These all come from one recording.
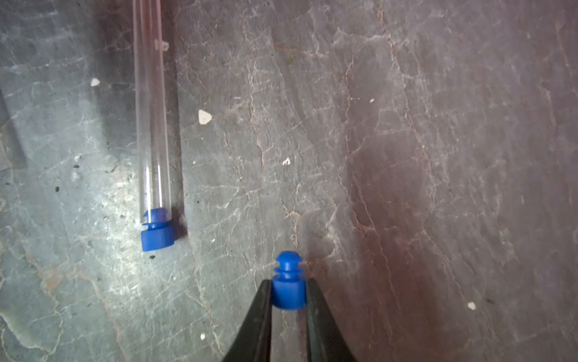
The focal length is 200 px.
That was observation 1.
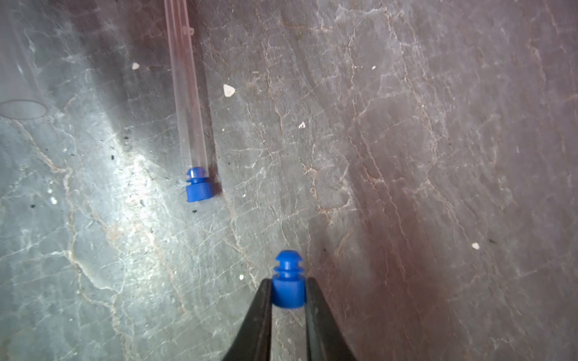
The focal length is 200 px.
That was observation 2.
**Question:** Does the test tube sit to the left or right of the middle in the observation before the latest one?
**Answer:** left

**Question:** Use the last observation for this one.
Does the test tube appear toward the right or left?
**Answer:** left

